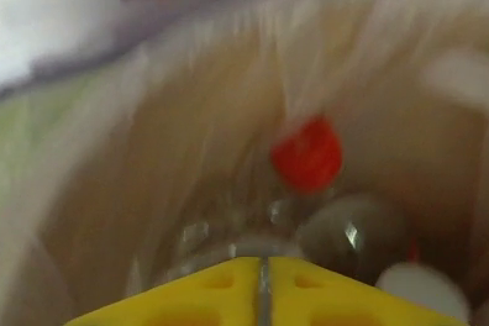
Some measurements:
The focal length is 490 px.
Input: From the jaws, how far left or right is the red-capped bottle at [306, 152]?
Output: 1.7 cm to the right
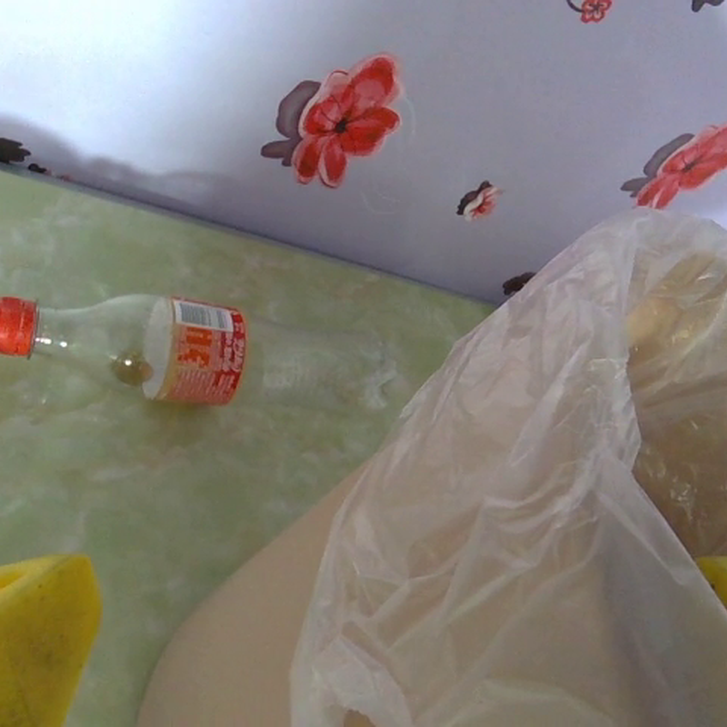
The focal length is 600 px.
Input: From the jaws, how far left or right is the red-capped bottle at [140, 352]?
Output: 15.0 cm to the left
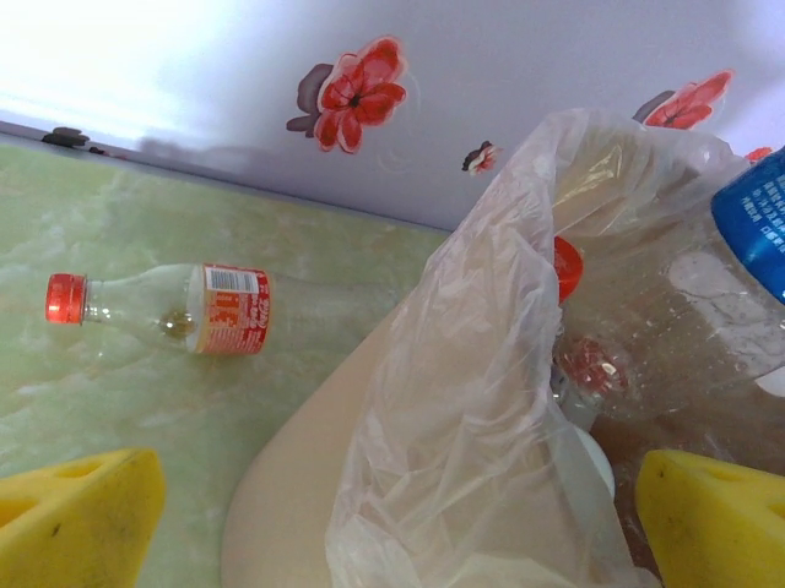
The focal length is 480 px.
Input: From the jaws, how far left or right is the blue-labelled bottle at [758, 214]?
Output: 11.3 cm to the right
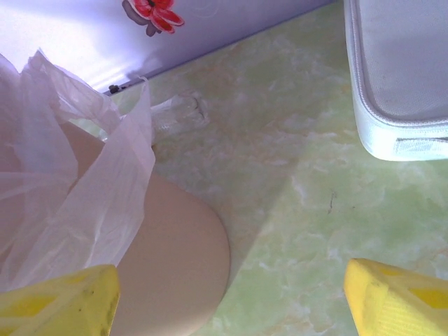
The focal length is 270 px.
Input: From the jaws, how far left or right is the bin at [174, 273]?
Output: 4.6 cm to the left
